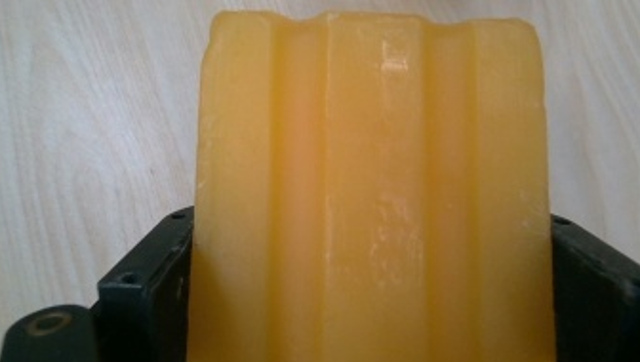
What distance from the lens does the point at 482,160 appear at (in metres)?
0.078

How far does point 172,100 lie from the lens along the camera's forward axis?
0.156 meters

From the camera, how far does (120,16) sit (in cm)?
16.1

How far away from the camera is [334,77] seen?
78 millimetres

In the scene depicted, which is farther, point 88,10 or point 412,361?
point 88,10

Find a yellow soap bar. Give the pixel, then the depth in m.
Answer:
(372, 227), 0.074 m

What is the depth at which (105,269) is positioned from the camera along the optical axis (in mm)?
145

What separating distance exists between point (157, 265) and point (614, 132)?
173 millimetres

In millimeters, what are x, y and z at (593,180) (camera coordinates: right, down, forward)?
(105, 0, 158)

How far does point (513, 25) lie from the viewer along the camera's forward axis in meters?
0.083

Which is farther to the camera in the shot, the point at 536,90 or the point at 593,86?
the point at 593,86

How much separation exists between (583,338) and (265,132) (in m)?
0.067

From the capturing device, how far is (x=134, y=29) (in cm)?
16.0

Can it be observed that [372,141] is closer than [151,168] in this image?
Yes

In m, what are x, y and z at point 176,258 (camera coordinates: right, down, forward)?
(-0.025, 0.013, 0.072)

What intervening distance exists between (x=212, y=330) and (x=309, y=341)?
0.058 ft

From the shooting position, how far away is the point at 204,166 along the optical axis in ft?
0.256

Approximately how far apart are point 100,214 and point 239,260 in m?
0.098
